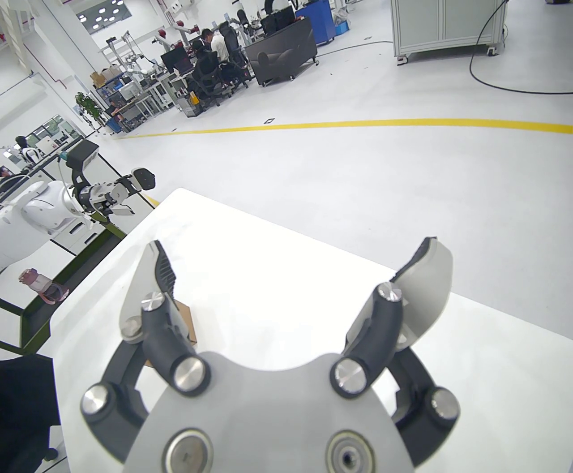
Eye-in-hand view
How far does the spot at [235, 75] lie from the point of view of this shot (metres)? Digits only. 3.397
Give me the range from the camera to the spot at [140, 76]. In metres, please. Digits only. 4.088
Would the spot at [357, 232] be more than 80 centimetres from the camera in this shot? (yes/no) yes
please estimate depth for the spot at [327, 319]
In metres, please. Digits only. 0.311
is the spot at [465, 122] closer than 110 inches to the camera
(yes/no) yes
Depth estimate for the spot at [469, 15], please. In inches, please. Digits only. 69.0
